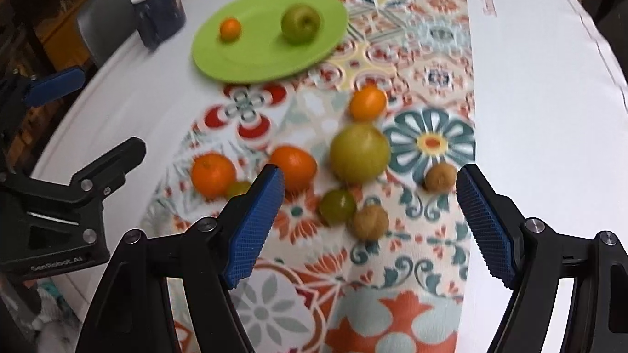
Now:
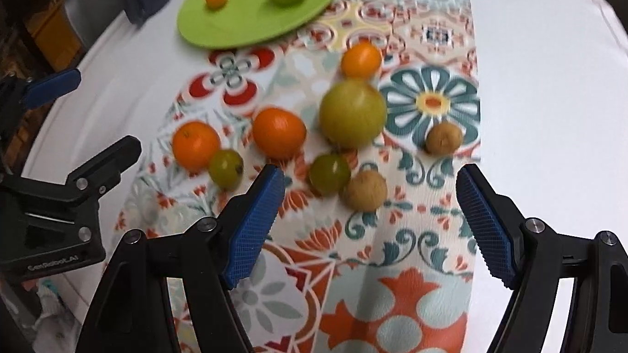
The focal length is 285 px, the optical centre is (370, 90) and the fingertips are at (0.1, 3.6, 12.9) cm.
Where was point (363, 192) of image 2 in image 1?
[367, 224]
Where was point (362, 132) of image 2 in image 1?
[367, 169]
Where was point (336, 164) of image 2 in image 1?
[344, 199]
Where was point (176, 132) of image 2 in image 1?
[193, 161]
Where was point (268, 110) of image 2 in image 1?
[283, 147]
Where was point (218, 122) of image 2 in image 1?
[233, 154]
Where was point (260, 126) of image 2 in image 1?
[276, 162]
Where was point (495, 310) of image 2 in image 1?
[482, 330]
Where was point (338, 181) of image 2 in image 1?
[345, 213]
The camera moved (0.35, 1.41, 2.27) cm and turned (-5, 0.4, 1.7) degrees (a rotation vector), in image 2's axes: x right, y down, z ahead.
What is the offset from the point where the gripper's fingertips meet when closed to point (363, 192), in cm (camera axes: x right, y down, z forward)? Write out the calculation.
In image 1: (367, 224)
Lens distortion: small
Without the rotation = (367, 224) rotated by (5, -0.4, -1.7) degrees = (369, 195)
Parallax in x = 369 - 363 = 6 px, too small to triangulate
Depth ≈ 16.7 cm
Right of the camera ≈ -0.4 cm
Down from the camera ≈ 6.3 cm
From the fingertips = (right, down, depth) - fingertips = (-0.4, 6.3, 16.7) - (0.1, 3.6, 12.9) = (-0.5, 2.7, 3.8) cm
Between the fingers? no
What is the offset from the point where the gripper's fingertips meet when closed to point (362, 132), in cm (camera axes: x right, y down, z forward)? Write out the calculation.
In image 1: (367, 169)
Lens distortion: too large to triangulate
Depth ≈ 18.7 cm
Right of the camera = (x - centre x) × depth / focal length = (362 - 370) × 18.7 / 285 = -0.5 cm
Down from the camera = (y - centre y) × depth / focal length = (132 - 90) × 18.7 / 285 = 2.8 cm
From the fingertips = (right, down, depth) - fingertips = (-0.5, 2.8, 18.7) - (0.1, 3.6, 12.9) = (-0.6, -0.8, 5.8) cm
Between the fingers? no
